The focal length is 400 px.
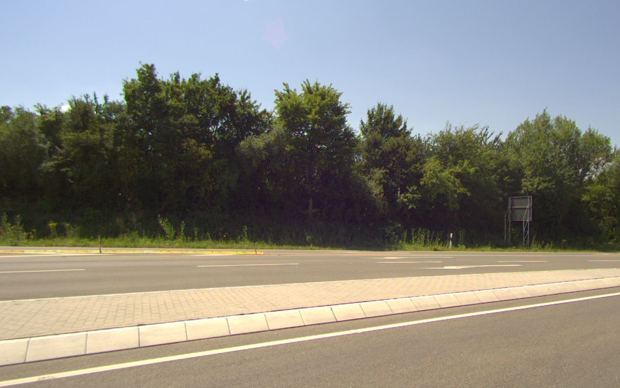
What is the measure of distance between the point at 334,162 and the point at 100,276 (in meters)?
21.3

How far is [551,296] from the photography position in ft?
23.3

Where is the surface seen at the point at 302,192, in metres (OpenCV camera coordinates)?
(-0.57, -0.11, 30.26)

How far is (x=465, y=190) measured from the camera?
3205cm

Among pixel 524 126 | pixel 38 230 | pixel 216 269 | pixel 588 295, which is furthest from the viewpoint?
pixel 524 126

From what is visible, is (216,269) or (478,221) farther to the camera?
(478,221)

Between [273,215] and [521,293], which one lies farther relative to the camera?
[273,215]

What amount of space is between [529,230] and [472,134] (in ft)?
33.5

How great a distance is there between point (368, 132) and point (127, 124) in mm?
17700

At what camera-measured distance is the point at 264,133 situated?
2637 centimetres

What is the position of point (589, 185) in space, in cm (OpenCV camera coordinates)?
(2923, -85, 3988)

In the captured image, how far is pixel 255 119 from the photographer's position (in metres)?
29.2

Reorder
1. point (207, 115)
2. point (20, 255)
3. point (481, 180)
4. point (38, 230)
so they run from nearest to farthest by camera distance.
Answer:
1. point (20, 255)
2. point (38, 230)
3. point (207, 115)
4. point (481, 180)

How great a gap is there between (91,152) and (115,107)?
3413mm

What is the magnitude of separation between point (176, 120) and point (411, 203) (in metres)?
18.0

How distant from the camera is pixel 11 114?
979 inches

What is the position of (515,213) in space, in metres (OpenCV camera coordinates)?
(16.40, 1.51, 30.71)

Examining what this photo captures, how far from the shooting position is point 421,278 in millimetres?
7939

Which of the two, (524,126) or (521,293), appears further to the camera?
(524,126)

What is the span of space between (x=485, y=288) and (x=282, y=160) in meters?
22.7

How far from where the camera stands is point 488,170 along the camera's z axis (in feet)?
113

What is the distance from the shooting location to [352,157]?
30.2 metres

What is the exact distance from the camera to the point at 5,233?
20.7m
